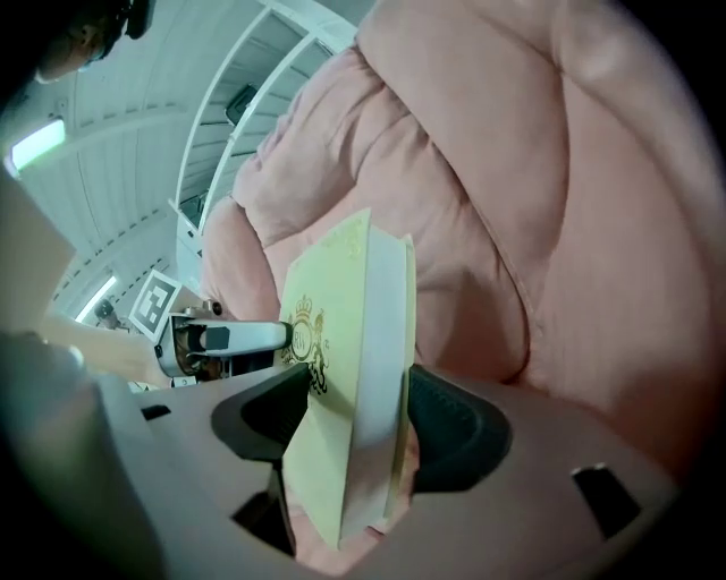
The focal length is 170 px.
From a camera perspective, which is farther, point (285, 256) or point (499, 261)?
point (285, 256)

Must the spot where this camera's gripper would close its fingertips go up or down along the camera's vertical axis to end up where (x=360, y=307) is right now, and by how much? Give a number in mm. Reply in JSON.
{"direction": "up", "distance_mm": 42}

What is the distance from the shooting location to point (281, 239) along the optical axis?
0.292 m

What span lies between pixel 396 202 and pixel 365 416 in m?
0.180

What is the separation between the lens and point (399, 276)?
9.4 centimetres

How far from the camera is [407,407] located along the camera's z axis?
0.081 m

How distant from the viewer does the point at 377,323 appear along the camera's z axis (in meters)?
0.081

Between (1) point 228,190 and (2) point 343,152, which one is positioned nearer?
(2) point 343,152

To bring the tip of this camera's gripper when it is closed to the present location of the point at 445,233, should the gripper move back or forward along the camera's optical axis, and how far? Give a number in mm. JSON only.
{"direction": "forward", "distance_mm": 34}

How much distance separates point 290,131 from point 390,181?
182mm

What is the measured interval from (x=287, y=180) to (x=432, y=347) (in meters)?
0.293

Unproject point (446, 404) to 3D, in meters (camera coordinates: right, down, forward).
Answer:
(0.034, 0.047, 0.055)

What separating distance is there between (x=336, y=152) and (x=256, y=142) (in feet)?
4.696

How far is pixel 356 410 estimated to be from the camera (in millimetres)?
68

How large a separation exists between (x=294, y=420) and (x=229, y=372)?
5.20 inches

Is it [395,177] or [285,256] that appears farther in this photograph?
[285,256]

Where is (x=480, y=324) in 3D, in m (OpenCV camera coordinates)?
(0.106, 0.035, 0.132)

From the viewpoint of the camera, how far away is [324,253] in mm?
109

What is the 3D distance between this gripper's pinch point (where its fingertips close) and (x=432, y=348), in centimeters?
9.4

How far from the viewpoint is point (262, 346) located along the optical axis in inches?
4.94

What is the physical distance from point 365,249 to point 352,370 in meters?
0.060

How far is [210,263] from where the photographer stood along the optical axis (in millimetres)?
284

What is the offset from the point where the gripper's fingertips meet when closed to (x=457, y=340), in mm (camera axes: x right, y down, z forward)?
(97, -1, 37)

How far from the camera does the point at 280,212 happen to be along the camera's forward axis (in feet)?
0.842

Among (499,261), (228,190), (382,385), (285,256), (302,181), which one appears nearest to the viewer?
(382,385)

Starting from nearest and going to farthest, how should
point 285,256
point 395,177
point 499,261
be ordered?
1. point 499,261
2. point 395,177
3. point 285,256

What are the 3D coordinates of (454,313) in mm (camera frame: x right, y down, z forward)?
(86, 26, 145)
